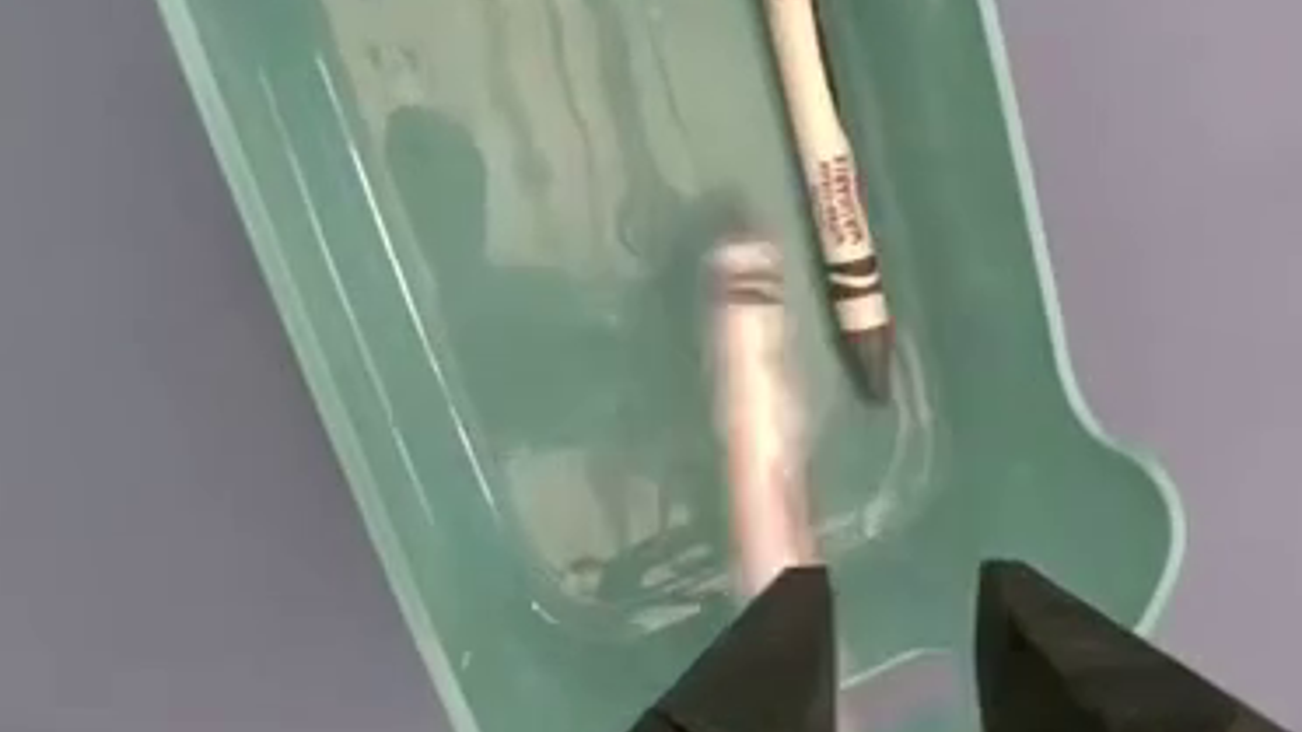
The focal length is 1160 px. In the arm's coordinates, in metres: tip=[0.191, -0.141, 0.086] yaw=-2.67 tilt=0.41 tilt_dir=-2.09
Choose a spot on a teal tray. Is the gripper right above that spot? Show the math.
Teal tray: pixel (421, 229)
Where the gripper would land: (655, 475)
Gap right in the picture ≈ -0.036 m
Gap up in the picture ≈ 0.041 m
Picture right, in the arm's axes = (cos(yaw), sin(yaw)) = (cos(-2.67), sin(-2.67)) = (-0.891, -0.454)
Picture up, in the arm's axes = (-sin(yaw), cos(yaw)) = (0.454, -0.891)
Move = gap right × picture right + gap up × picture up = -0.036 × (-0.891, -0.454) + 0.041 × (0.454, -0.891) = (0.051, -0.020) m
New position = tip + move = (0.191, -0.141) + (0.051, -0.020) = (0.242, -0.161) m
Length of the move = √(0.051² + (-0.020)²) = 0.055 m
Lined up (within 0.02 m)? 0.055 ≥ 0.02, so no
